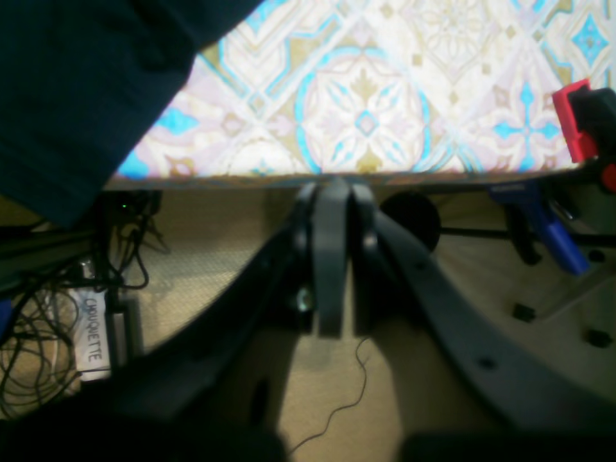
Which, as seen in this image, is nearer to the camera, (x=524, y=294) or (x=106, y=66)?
(x=106, y=66)

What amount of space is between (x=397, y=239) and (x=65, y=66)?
6.79 inches

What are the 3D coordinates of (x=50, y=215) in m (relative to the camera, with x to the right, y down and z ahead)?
(-0.119, -0.007, 0.175)

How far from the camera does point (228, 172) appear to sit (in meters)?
0.192

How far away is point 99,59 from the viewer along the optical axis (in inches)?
6.76

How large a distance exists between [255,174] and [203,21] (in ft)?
0.260

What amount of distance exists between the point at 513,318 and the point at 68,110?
1.396 m

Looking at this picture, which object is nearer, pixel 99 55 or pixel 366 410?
pixel 99 55

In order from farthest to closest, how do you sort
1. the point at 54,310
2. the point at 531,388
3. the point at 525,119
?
the point at 54,310, the point at 525,119, the point at 531,388

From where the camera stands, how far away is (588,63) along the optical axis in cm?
24.7

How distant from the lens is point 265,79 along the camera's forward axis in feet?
0.633

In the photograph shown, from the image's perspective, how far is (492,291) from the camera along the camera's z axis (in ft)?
3.890

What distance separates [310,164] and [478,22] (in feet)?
0.495

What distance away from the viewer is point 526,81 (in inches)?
9.22

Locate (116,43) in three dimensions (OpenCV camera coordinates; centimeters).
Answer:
(-8.9, -8.8, 17.3)

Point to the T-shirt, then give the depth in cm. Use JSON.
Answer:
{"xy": [38, 97], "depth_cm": 16.7}

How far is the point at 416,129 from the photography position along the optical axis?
217 mm

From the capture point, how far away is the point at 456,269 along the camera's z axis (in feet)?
3.757
